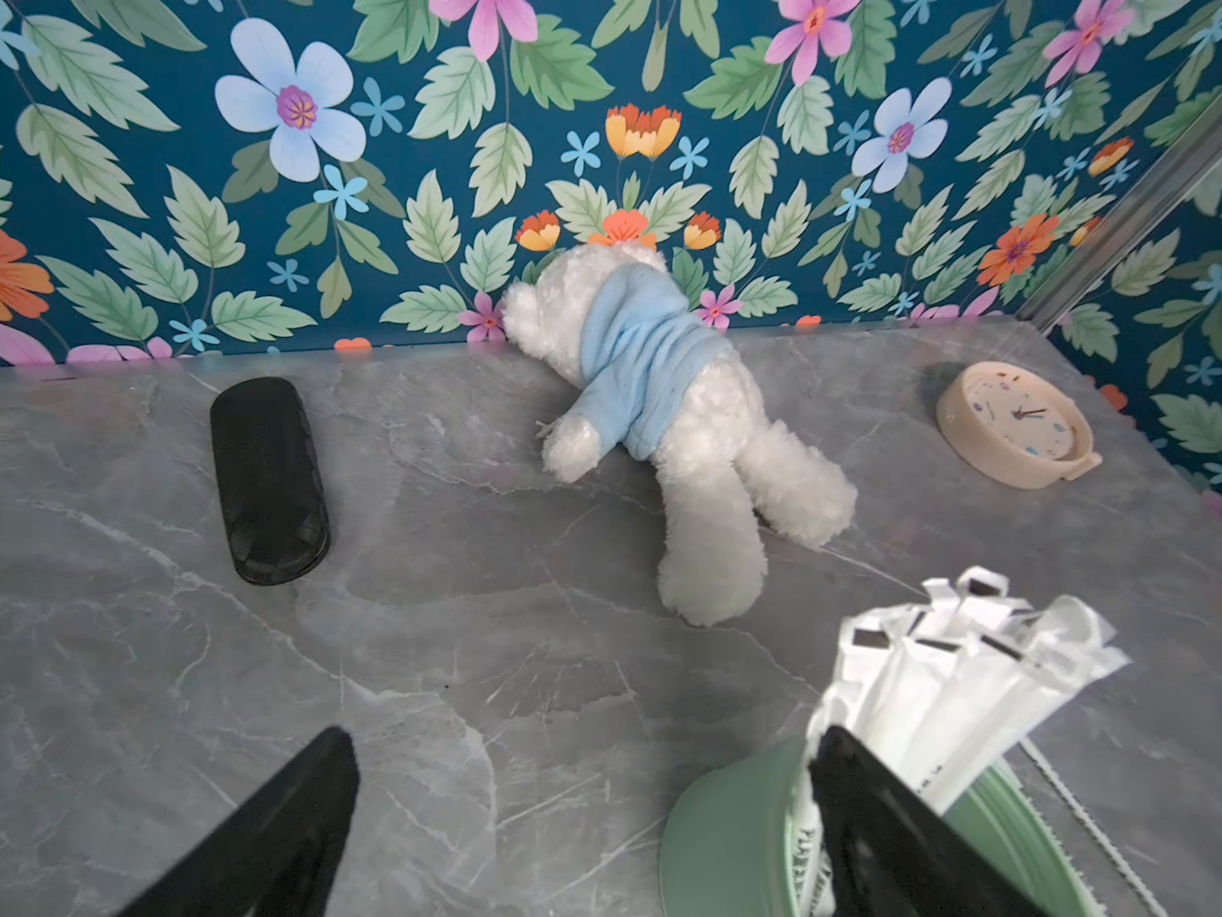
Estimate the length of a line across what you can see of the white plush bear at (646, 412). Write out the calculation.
True size ≈ 25.8 cm
Endpoints: (538, 282), (764, 553)
Size in pixels = sqrt((764 - 538)^2 + (553 - 282)^2) = 353 px
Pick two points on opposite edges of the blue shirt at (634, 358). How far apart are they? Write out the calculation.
True size ≈ 11.6 cm
Endpoints: (588, 420), (684, 294)
Size in pixels = sqrt((684 - 588)^2 + (420 - 294)^2) = 158 px
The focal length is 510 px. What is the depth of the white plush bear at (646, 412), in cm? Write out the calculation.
Depth = focal length * true size / size in pixels = 510 * 25.8 / 353 = 37.3 cm
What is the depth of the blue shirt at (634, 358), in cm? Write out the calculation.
Depth = focal length * true size / size in pixels = 510 * 11.6 / 158 = 37.4 cm
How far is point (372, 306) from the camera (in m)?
0.455
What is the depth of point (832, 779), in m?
0.088
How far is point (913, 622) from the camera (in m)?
0.153
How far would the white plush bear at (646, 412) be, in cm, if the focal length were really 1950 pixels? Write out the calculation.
Depth = focal length * true size / size in pixels = 1950 * 25.8 / 353 = 142.5 cm
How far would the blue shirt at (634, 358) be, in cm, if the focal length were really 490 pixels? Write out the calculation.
Depth = focal length * true size / size in pixels = 490 * 11.6 / 158 = 36.0 cm
